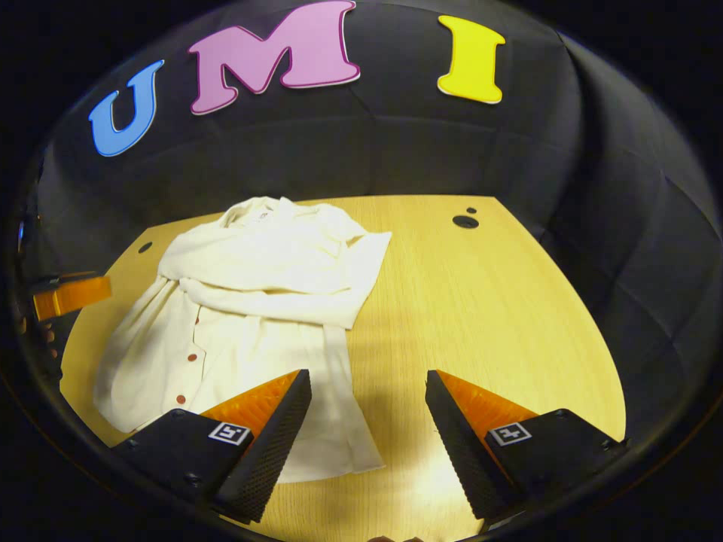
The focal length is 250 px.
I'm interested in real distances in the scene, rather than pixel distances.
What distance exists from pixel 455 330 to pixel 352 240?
0.222 m

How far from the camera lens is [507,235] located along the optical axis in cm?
41.0

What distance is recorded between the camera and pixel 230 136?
39.2 cm

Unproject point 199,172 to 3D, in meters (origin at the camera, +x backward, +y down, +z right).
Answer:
(-0.455, -0.285, -0.410)

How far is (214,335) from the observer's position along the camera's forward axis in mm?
275

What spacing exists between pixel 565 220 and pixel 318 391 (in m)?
0.826

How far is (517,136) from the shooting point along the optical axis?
0.412 meters

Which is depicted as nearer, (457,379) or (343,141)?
(457,379)

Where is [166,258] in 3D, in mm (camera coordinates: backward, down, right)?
(-360, -32, -389)

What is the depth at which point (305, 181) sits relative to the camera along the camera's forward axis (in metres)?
0.528

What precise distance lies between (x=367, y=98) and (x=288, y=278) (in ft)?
1.373

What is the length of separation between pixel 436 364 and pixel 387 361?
5.5 centimetres

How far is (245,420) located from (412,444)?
0.575ft

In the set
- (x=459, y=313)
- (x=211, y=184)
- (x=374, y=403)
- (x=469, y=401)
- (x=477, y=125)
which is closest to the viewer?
(x=469, y=401)

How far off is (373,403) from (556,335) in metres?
0.260

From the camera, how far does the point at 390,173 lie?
1.704 ft

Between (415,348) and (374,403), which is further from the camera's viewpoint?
(415,348)

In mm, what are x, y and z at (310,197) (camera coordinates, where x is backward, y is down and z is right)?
(-574, -211, -129)

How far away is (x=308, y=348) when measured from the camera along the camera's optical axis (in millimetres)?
260

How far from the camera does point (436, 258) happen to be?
1.223 ft

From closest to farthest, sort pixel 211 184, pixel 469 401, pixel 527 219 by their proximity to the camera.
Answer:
1. pixel 469 401
2. pixel 211 184
3. pixel 527 219

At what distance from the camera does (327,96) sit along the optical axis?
13.77 inches

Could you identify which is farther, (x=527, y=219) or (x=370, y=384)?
(x=527, y=219)
